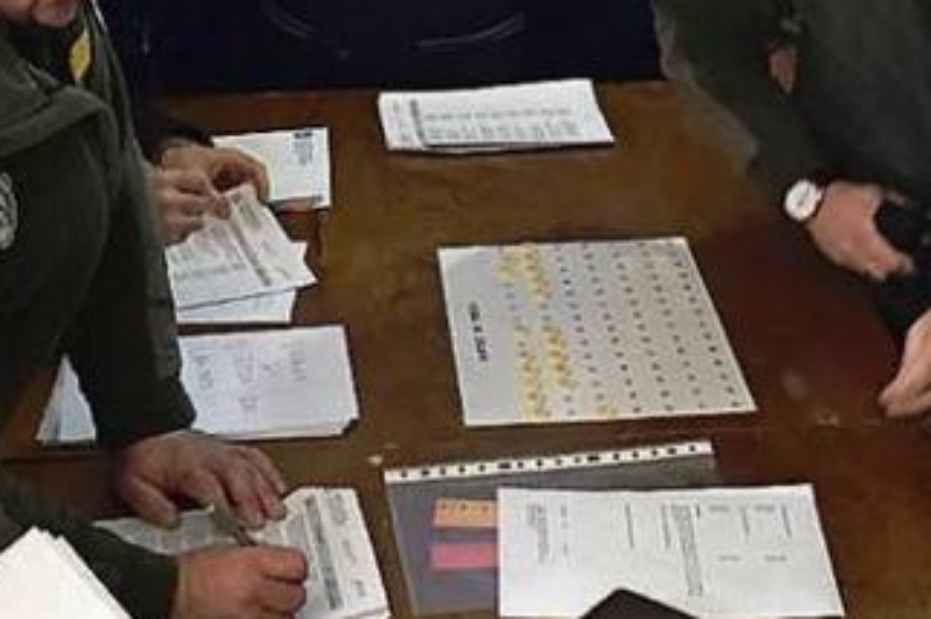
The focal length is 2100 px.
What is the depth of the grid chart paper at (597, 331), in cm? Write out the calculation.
Edge pixels: (449, 339), (722, 325)
True size: about 27.1 cm
Apparent size = sqrt((722 - 449)^2 + (339 - 325)^2) = 273 px
Distance from the camera = focal length * true size / apparent size = 2100 * 27.1 / 273 = 208.5 cm
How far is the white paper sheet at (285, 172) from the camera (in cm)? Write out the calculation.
Edge pixels: (214, 139), (329, 139)
True size: about 13.6 cm
Apparent size = 329 - 214 = 115 px
Distance from the camera = focal length * true size / apparent size = 2100 * 13.6 / 115 = 248.3 cm
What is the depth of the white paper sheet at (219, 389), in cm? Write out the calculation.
Edge pixels: (44, 408), (356, 389)
True size: about 29.7 cm
Apparent size = sqrt((356 - 44)^2 + (408 - 389)^2) = 313 px
Distance from the camera = focal length * true size / apparent size = 2100 * 29.7 / 313 = 199.3 cm
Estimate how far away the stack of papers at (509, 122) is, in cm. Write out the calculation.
Edge pixels: (381, 127), (603, 111)
True size: about 27.9 cm
Apparent size = sqrt((603 - 381)^2 + (127 - 111)^2) = 223 px
Distance from the camera = focal length * true size / apparent size = 2100 * 27.9 / 223 = 262.7 cm
